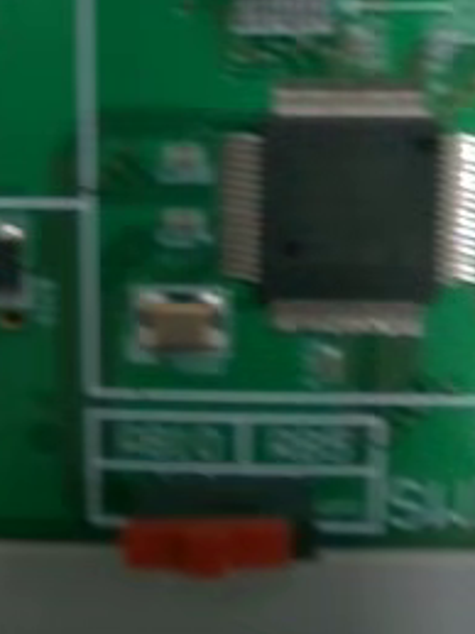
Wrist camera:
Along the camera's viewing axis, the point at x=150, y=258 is 5.3 cm out.
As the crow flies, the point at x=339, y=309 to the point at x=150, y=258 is 1.1 cm.
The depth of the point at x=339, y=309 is 5.3 cm.
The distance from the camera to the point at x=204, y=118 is 5.0 cm.
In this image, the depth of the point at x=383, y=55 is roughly 4.8 cm.
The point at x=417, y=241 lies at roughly 5.1 cm from the camera.
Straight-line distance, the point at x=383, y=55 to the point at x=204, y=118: 1.0 cm.
